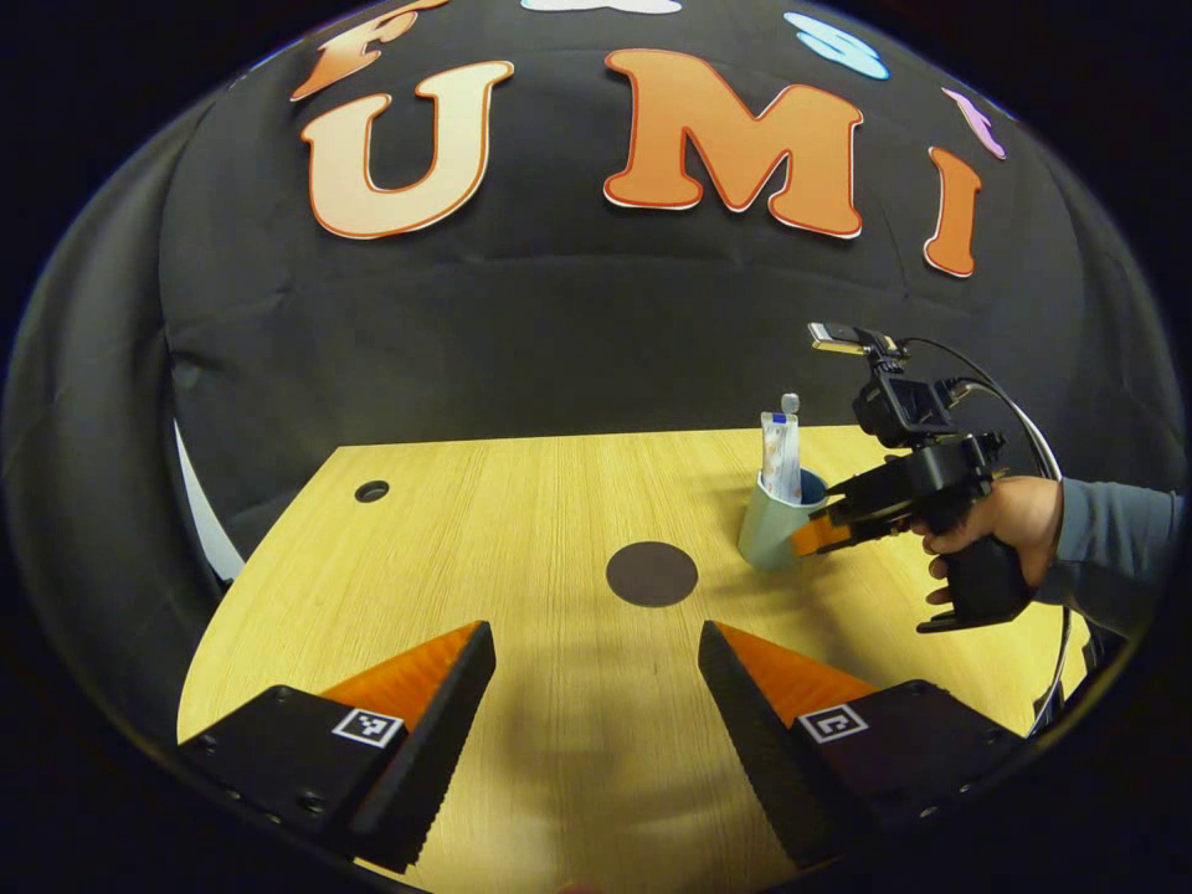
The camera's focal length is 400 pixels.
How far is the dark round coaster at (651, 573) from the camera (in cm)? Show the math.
Physical size ~ 9.5 cm
Opposite edges: (606, 574), (697, 574)
Apparent size = 697 - 606 = 91 px
Distance from the camera = focal length * physical size / apparent size = 400 * 9.5 / 91 = 41.8 cm
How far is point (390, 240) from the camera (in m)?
0.412
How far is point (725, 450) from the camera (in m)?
0.591
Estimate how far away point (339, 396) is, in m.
0.555
